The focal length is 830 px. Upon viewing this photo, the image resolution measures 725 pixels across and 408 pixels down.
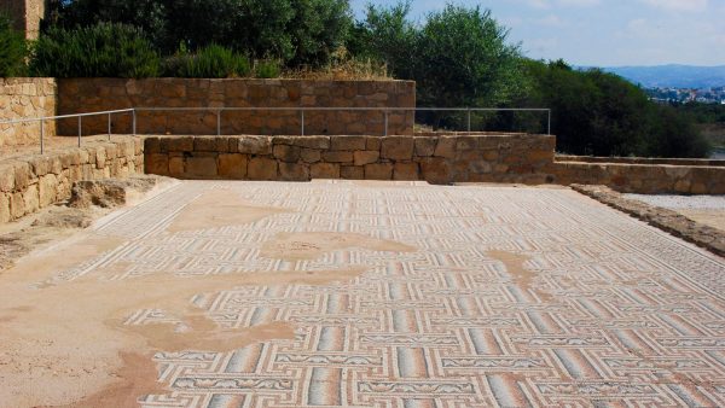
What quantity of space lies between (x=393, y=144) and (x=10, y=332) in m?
11.5

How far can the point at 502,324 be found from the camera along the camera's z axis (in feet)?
17.9

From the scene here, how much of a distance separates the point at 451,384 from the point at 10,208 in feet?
21.1

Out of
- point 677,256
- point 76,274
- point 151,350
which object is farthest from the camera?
point 677,256

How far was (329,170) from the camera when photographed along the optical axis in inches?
628

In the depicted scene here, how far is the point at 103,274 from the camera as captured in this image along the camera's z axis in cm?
661

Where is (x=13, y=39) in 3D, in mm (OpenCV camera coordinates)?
(-6380, -3019, 15125)

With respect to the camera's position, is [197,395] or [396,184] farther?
[396,184]

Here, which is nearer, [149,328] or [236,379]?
[236,379]

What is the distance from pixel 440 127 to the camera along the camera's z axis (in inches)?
1110

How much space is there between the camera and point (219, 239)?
325 inches

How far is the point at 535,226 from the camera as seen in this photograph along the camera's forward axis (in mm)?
9633

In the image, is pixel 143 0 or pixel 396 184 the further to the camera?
pixel 143 0

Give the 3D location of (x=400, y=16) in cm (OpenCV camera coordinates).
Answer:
(128, -632, 2781)

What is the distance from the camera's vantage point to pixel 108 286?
6.23 metres

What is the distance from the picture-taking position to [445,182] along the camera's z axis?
53.5 feet

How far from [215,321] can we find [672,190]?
552 inches

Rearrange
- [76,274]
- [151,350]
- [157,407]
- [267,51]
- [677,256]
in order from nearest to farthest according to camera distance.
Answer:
[157,407] < [151,350] < [76,274] < [677,256] < [267,51]

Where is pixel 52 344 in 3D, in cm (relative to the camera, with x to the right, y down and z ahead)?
(-182, 83, 486)

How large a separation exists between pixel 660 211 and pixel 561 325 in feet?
18.7

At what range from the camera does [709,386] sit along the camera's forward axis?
437 cm

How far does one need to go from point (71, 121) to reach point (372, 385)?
530 inches

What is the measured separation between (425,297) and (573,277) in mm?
1545
